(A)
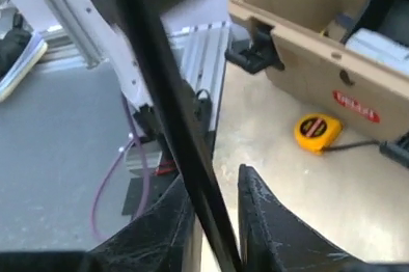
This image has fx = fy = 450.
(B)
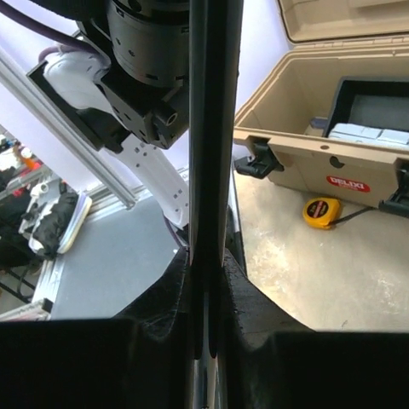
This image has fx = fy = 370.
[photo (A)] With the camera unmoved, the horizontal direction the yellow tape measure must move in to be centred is left.
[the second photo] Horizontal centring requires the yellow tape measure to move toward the left.
